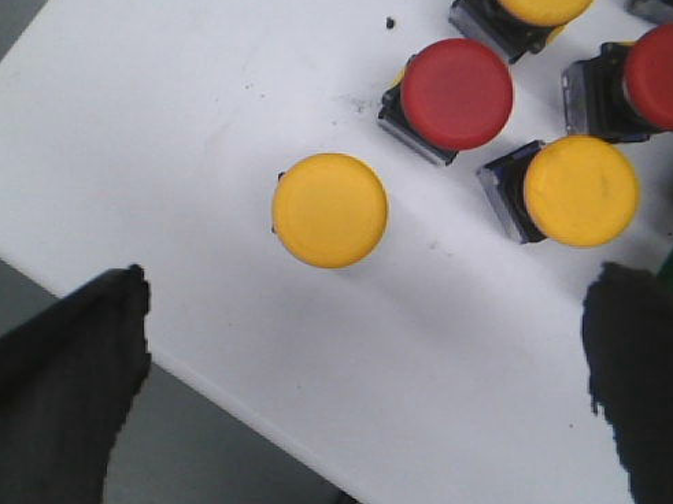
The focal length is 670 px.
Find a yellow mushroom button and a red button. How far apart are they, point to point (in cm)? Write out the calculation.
Yellow mushroom button: pixel (580, 182), depth: about 22.6 cm
Red button: pixel (458, 93), depth: about 22.4 cm
Offset in the image plane: about 5.1 cm
Depth offset = 22.6 - 22.4 = 0.2 cm
Straight-line distance = sqrt(offset in the image plane^2 + depth offset^2) = sqrt(5.1^2 + 0.2^2) = 5.1 cm
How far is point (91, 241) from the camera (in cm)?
28.6
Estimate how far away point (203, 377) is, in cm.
28.5
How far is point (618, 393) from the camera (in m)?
0.102
